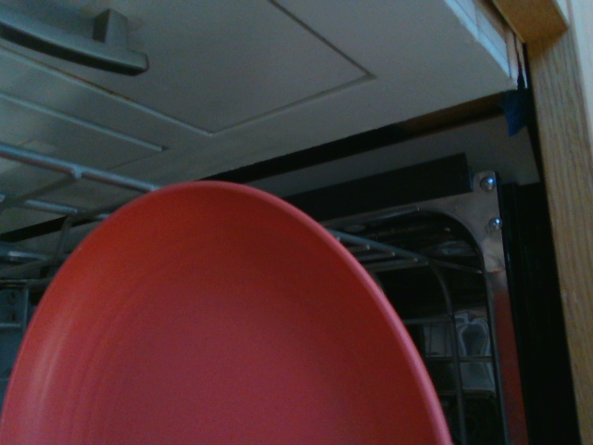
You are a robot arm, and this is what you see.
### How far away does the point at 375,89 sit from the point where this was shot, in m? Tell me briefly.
The distance between the lens and the point at 375,89 is 0.313 m.

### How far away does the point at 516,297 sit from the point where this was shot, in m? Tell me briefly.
The distance between the lens and the point at 516,297 is 0.335 m.

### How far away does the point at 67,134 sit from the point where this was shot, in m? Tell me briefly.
The distance between the lens and the point at 67,134 is 0.362 m.

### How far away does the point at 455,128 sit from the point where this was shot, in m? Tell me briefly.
The distance between the lens and the point at 455,128 is 0.360 m.

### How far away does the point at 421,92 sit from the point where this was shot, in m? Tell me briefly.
The distance between the lens and the point at 421,92 is 0.317 m.

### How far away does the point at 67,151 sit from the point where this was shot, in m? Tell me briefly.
The distance between the lens and the point at 67,151 is 0.388 m.

